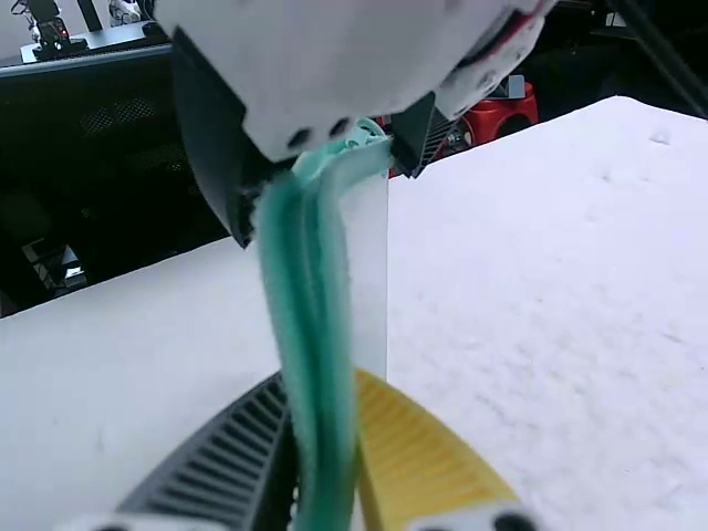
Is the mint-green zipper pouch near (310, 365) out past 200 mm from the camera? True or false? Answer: false
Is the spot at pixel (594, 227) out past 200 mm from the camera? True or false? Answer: true
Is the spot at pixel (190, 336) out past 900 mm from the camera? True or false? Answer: false
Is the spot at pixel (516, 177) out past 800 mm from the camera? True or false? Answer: false
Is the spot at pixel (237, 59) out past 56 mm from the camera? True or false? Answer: true
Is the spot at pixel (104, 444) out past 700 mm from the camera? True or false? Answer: false
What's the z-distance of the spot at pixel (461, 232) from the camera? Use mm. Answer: 475
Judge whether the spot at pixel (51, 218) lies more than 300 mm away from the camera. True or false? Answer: true
